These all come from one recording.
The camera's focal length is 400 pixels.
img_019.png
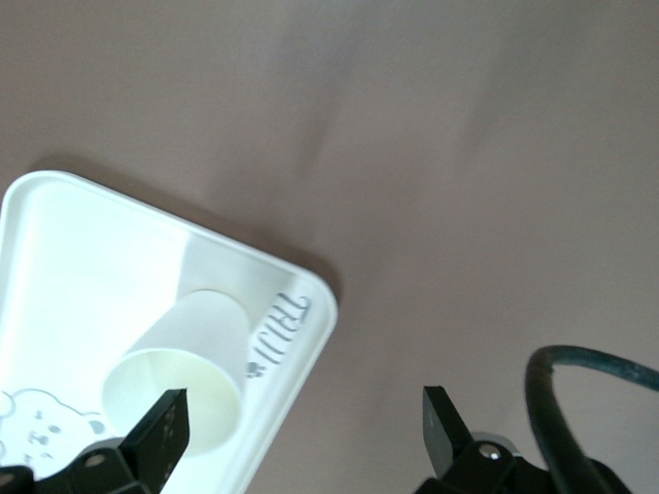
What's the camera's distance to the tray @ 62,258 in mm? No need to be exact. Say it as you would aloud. Two hundred sixty-seven millimetres
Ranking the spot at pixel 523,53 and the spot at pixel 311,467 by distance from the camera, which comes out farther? The spot at pixel 311,467
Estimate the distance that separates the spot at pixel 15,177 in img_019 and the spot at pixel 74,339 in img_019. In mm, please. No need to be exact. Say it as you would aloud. One hundred twenty-one millimetres
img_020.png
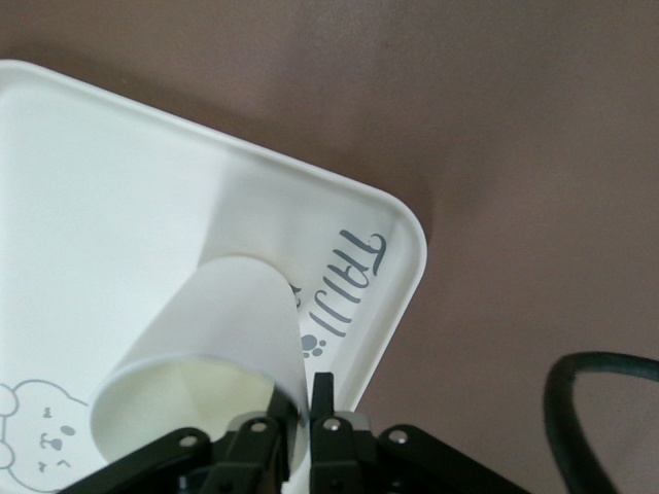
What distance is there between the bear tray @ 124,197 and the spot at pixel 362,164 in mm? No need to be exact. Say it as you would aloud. One hundred seventeen millimetres
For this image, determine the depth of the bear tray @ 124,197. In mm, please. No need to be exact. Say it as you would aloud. One hundred ninety-four millimetres
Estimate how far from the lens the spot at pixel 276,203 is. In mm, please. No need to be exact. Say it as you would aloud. One hundred eighty-nine millimetres
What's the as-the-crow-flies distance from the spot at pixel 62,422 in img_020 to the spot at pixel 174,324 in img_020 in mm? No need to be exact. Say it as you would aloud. One hundred ninety-three millimetres
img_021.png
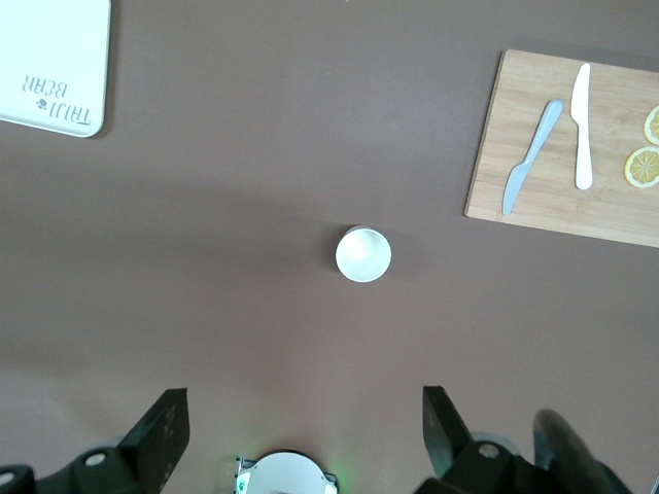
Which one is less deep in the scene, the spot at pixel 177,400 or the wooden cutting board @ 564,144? The spot at pixel 177,400
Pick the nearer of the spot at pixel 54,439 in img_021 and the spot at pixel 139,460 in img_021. The spot at pixel 139,460 in img_021
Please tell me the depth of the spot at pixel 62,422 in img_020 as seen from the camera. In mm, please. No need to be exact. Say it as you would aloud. Two hundred sixty millimetres
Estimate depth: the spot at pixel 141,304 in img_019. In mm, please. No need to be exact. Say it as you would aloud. Two hundred eighty millimetres
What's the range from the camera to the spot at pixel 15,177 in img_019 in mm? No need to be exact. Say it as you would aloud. Two hundred forty-seven millimetres
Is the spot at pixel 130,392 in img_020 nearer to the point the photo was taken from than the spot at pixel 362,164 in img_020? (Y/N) Y
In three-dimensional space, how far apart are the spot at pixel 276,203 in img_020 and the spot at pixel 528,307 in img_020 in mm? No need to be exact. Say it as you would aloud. One hundred thirty-nine millimetres
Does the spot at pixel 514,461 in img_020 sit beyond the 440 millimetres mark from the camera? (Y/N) N
